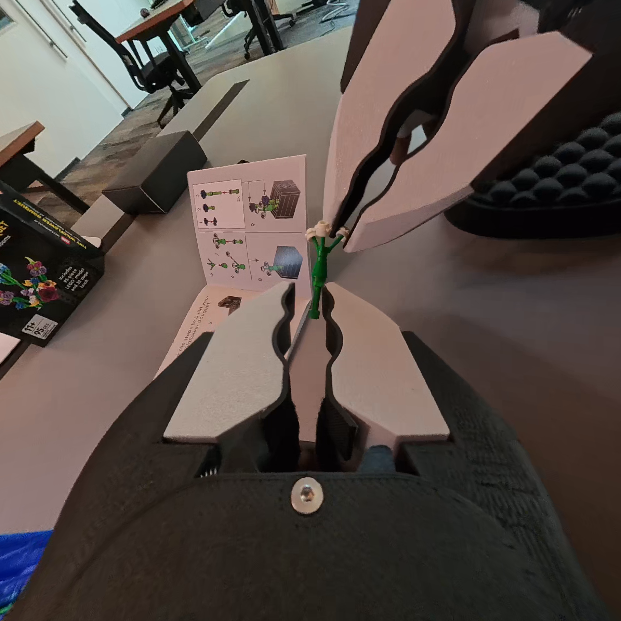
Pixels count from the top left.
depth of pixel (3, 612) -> 0.165m
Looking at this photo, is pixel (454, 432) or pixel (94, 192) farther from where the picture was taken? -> pixel (94, 192)
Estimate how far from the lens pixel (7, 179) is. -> 1.176m
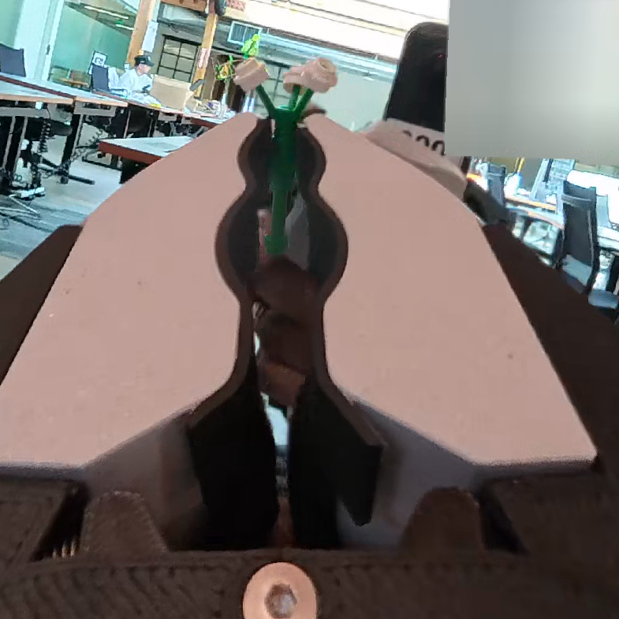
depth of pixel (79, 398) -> 0.073m
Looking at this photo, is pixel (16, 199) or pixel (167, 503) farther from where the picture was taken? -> pixel (16, 199)
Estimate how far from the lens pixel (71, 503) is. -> 0.066m
